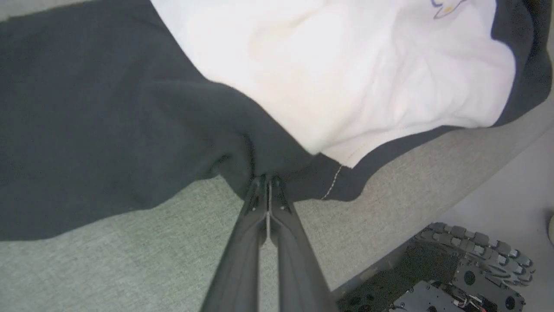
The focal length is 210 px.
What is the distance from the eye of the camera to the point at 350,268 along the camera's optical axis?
158 millimetres

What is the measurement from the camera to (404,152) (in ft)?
0.501

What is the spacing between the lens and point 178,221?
0.125 m

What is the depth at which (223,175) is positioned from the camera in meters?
0.124

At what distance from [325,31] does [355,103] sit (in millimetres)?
42

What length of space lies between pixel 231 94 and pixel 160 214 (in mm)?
80

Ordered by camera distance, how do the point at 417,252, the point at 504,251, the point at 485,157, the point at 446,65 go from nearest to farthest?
the point at 446,65
the point at 485,157
the point at 504,251
the point at 417,252

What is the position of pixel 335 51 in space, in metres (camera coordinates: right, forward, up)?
(0.032, 0.113, 0.054)

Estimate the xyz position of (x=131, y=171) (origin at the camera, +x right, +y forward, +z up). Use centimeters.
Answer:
(-7.6, 11.3, -1.1)

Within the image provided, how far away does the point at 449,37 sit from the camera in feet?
0.481

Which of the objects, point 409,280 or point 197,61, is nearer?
point 197,61

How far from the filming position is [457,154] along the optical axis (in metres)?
0.172

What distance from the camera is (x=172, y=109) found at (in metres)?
0.111

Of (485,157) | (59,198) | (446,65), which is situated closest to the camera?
(59,198)

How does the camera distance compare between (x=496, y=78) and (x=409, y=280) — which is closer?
(x=496, y=78)

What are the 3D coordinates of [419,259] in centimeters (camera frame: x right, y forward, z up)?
(33.4, 48.3, -24.9)

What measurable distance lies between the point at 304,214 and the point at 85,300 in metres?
0.137

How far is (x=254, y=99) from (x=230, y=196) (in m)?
0.060

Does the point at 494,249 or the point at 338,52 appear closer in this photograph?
the point at 338,52

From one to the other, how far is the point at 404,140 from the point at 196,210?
14.5 cm

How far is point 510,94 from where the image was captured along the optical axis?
0.511 feet

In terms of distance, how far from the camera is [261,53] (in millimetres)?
116

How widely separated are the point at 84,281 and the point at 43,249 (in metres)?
0.029
